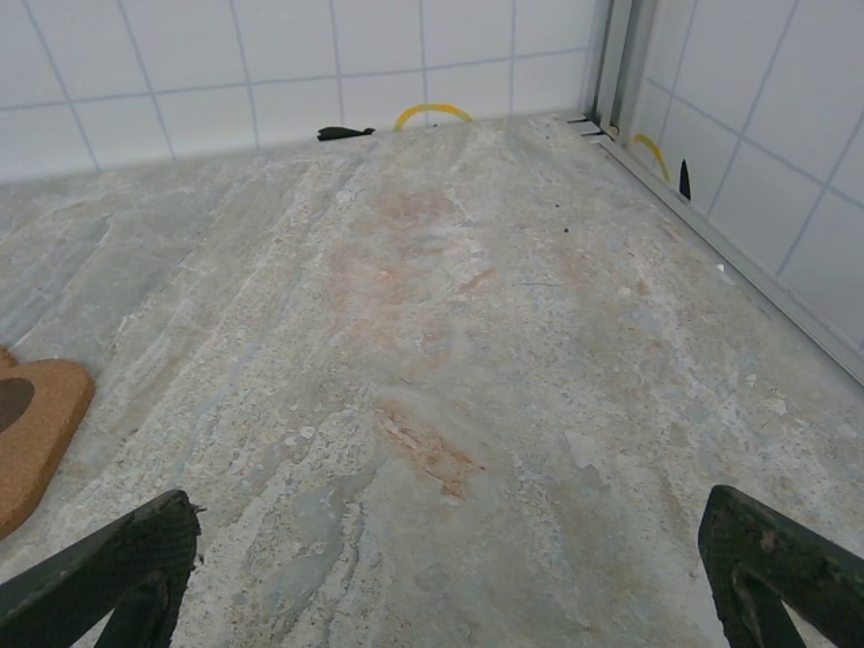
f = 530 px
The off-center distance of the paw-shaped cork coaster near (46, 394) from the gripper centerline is 6.8 inches to the left.
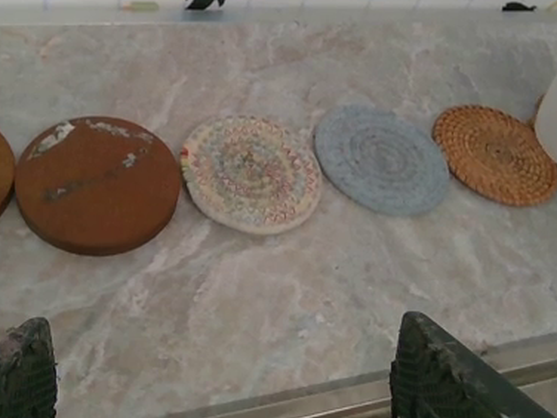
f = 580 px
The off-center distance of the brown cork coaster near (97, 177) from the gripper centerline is 3.2 inches to the left.
